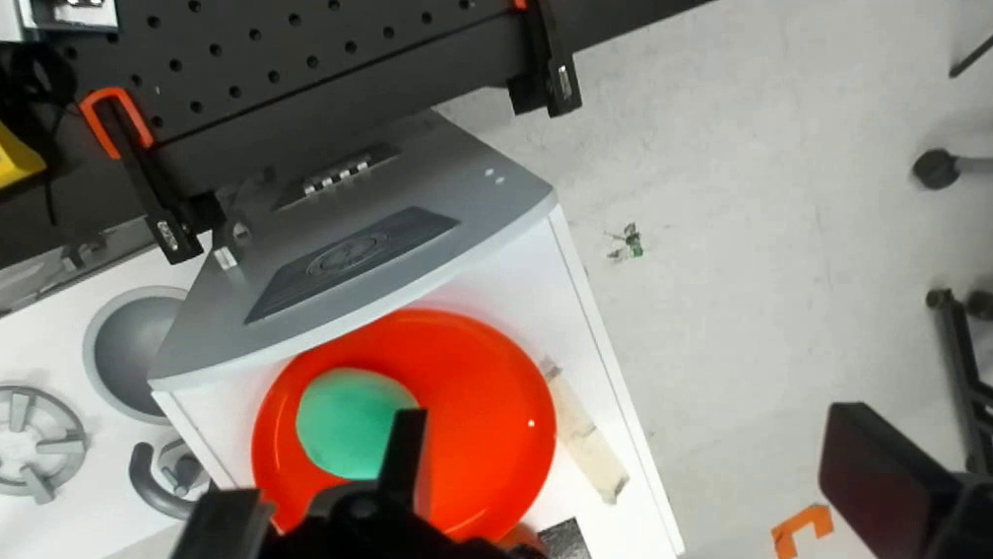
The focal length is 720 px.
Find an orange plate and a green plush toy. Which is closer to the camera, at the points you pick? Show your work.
Orange plate: at (472, 378), depth: about 44.0 cm
Green plush toy: at (354, 400), depth: about 38.2 cm
Compare the depths: 38.2 < 44.0
Answer: green plush toy
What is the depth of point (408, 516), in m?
0.11
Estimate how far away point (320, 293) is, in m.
0.40
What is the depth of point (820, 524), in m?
1.68
